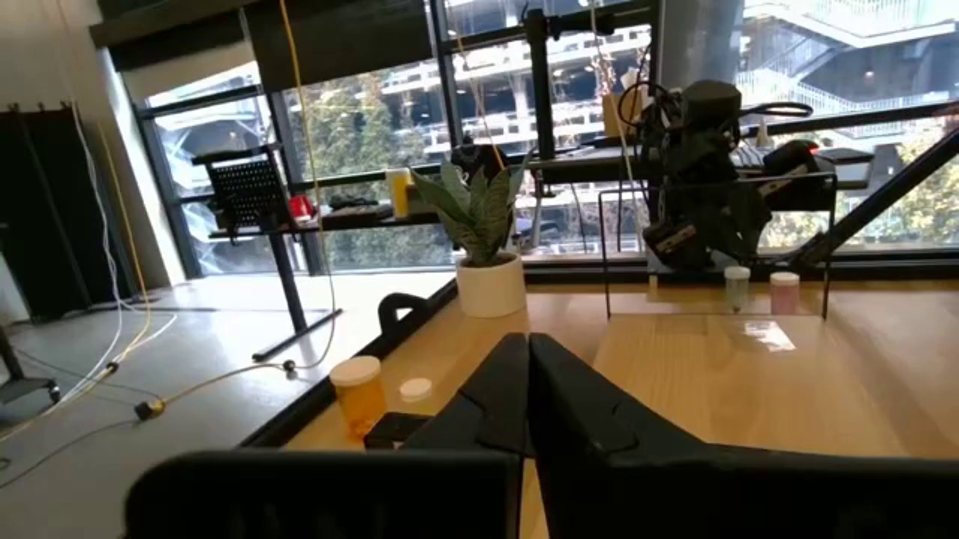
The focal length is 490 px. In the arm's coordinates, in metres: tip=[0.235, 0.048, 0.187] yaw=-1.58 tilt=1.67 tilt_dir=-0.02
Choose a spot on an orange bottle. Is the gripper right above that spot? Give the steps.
Orange bottle: at (361, 393)
Going straight down, the gripper lands: below the image
Offset right in the image ≈ -0.138 m
Offset up in the image ≈ 0.291 m
Image right, in the arm's axes = (cos(yaw), sin(yaw)) = (cos(-1.58), sin(-1.58)) = (-0.009, -1.000)
Image up, in the arm's axes = (-sin(yaw), cos(yaw)) = (1.000, -0.009)
Move = offset right × image right + offset up × image up = -0.138 × (-0.009, -1.000) + 0.291 × (1.000, -0.009) = (0.292, 0.135) m
Target = tip + move = (0.235, 0.048) + (0.292, 0.135) = (0.527, 0.183) m
Length of the move = √(0.292² + 0.135²) = 0.322 m
Lined up (within 0.02 m)? 0.322 ≥ 0.02, so no
